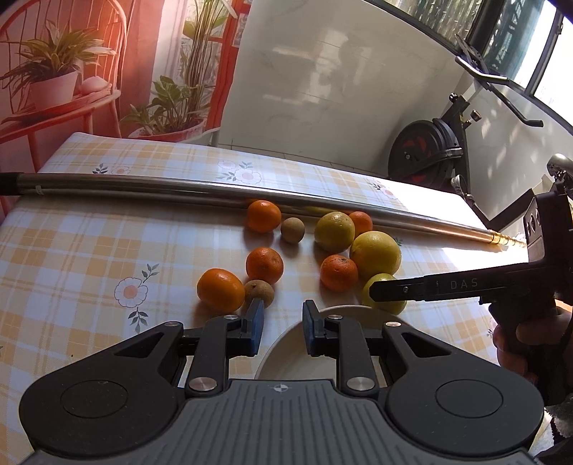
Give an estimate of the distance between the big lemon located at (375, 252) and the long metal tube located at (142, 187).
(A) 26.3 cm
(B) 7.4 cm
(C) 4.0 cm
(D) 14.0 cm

A

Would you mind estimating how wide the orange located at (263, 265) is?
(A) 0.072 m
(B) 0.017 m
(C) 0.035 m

C

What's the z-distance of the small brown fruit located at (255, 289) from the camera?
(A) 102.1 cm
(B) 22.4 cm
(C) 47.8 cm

B

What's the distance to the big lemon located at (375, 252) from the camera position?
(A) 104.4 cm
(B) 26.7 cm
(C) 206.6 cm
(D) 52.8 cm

B

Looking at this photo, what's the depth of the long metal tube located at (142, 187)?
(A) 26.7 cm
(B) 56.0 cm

A

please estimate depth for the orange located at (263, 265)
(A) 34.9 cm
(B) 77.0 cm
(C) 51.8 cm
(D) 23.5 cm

D

